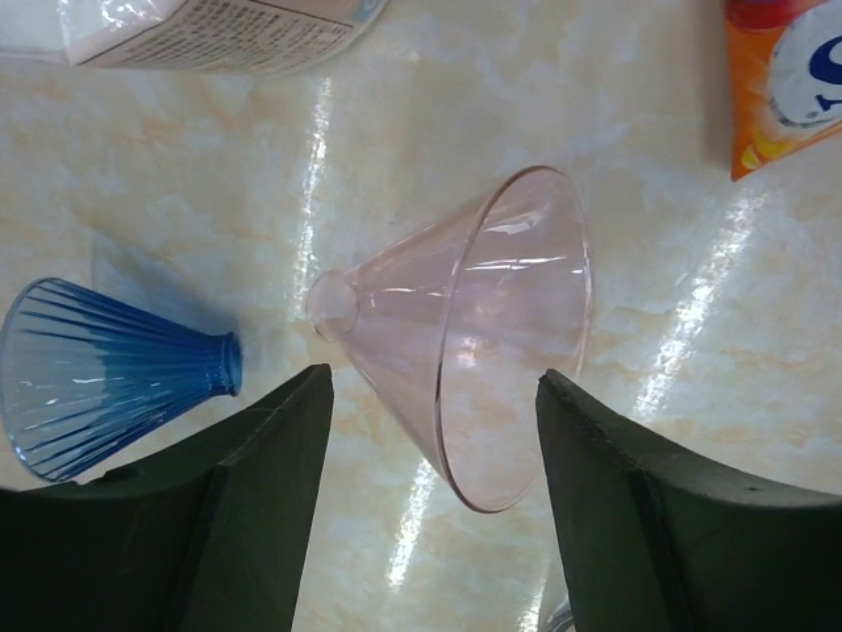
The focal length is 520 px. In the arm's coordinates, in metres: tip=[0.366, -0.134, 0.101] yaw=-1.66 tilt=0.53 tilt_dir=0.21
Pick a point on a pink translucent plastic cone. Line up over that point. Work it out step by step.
Pink translucent plastic cone: at (454, 321)
Going straight down, the gripper lands at: (466, 291)
Error right in the image ≈ -0.006 m
Error up in the image ≈ -0.016 m
Image right, in the arm's axes = (cos(yaw), sin(yaw)) = (cos(-1.66), sin(-1.66)) = (-0.089, -0.996)
Image up, in the arm's axes = (-sin(yaw), cos(yaw)) = (0.996, -0.089)
Move = error right * image right + error up * image up = -0.006 * (-0.089, -0.996) + (-0.016) * (0.996, -0.089) = (-0.015, 0.007) m
New position = tip + move = (0.366, -0.134) + (-0.015, 0.007) = (0.351, -0.127) m
Distance to move = sqrt((-0.015)^2 + 0.007^2) = 0.017 m
Lined up before moving (within 0.02 m)? 0.017 < 0.02, so yes
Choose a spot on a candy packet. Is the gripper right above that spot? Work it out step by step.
Candy packet: at (784, 42)
Going straight down, the gripper lands at: (466, 291)
Error right in the image ≈ 0.090 m
Error up in the image ≈ 0.090 m
Image right, in the arm's axes = (cos(yaw), sin(yaw)) = (cos(-1.66), sin(-1.66)) = (-0.089, -0.996)
Image up, in the arm's axes = (-sin(yaw), cos(yaw)) = (0.996, -0.089)
Move = error right * image right + error up * image up = 0.090 * (-0.089, -0.996) + 0.090 * (0.996, -0.089) = (0.082, -0.098) m
New position = tip + move = (0.366, -0.134) + (0.082, -0.098) = (0.448, -0.232) m
Distance to move = sqrt(0.082^2 + (-0.098)^2) = 0.128 m
Lined up (within 0.02 m)? 0.128 >= 0.02, so no
